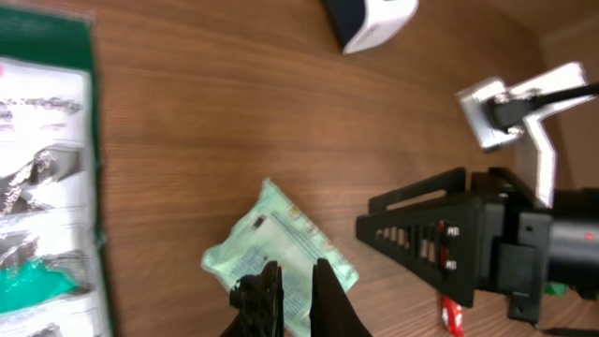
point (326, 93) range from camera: 12 inches
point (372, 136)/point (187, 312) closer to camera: point (187, 312)
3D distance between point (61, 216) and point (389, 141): 12 inches
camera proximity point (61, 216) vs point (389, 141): point (61, 216)
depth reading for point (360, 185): 12 inches
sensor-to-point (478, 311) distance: 16 inches
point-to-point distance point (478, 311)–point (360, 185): 10 inches
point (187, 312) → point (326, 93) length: 9 inches
